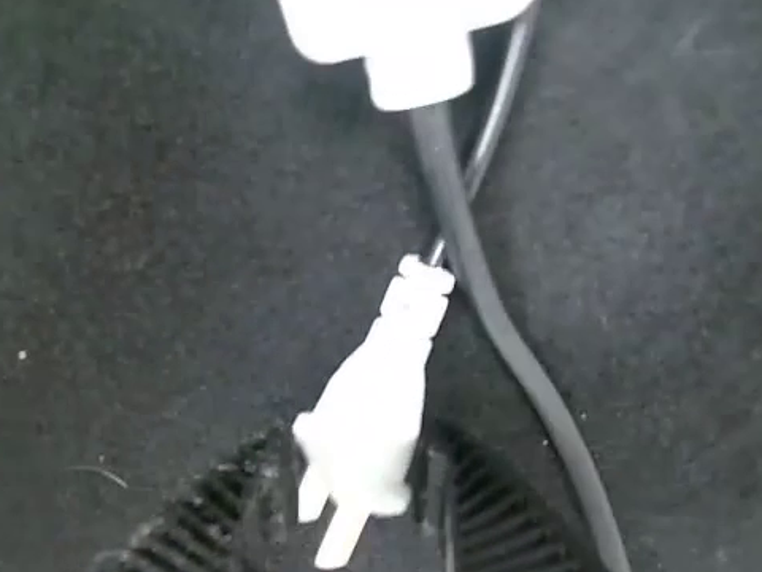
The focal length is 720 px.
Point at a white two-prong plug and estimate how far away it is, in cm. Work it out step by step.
Location: (356, 439)
Opposite edges: (330, 567), (386, 293)
Size in the image = √((386 - 330)² + (567 - 293)²) = 280 px
Actual size ≈ 5.0 cm
Depth = focal length × actual size / size in the image = 720 × 5.0 / 280 = 12.9 cm
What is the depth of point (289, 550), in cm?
14.7
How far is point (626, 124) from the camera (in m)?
0.105
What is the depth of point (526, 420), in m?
0.130
